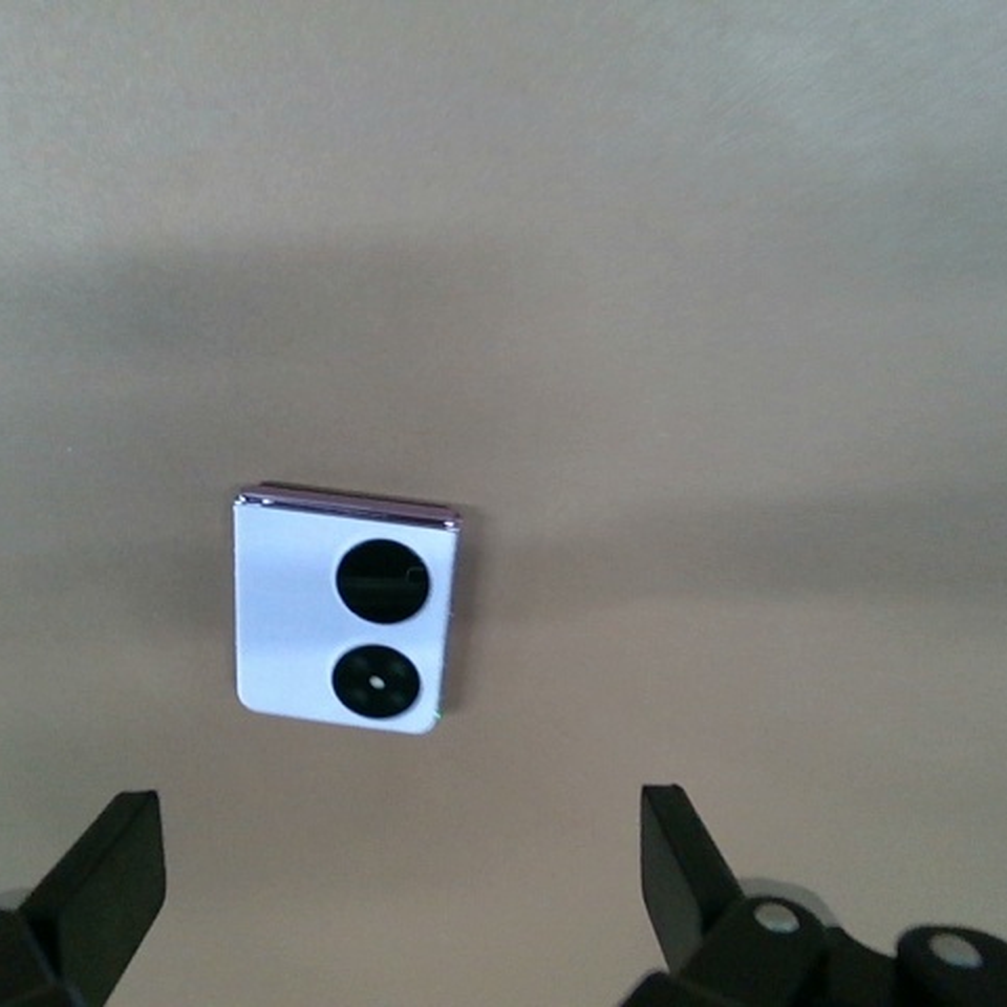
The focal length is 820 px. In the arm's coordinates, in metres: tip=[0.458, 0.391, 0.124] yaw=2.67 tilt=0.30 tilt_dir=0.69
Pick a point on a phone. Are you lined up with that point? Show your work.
Phone: pixel (347, 609)
Going straight down, the gripper lands at: (459, 569)
Offset right in the image: about -0.037 m
Offset up in the image: about -0.015 m
Image right, in the arm's axes = (cos(yaw), sin(yaw)) = (cos(2.67), sin(2.67)) = (-0.891, 0.454)
Image up, in the arm's axes = (-sin(yaw), cos(yaw)) = (-0.454, -0.891)
Move = offset right * image right + offset up * image up = -0.037 * (-0.891, 0.454) + (-0.015) * (-0.454, -0.891) = (0.040, -0.003) m
New position = tip + move = (0.458, 0.391) + (0.040, -0.003) = (0.498, 0.388) m
Distance to move = sqrt(0.040^2 + (-0.003)^2) = 0.040 m
Lined up (within 0.02 m)? 0.040 >= 0.02, so no
